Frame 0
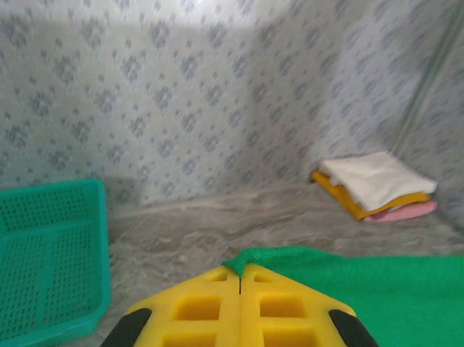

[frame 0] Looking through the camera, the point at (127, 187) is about 72.0cm away.
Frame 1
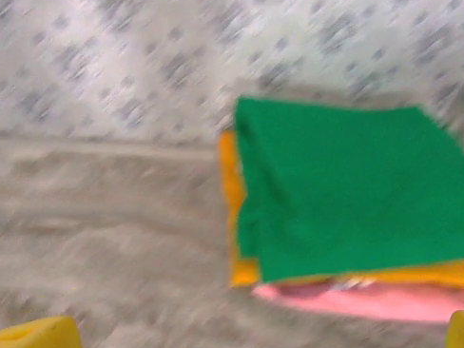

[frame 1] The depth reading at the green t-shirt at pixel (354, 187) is 34.0cm.
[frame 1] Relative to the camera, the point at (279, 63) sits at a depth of 43.3cm.
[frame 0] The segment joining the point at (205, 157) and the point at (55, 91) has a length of 36.0cm.
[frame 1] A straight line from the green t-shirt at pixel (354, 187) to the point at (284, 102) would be 12.6cm long.
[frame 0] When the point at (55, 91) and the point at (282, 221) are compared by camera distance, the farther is the point at (282, 221).
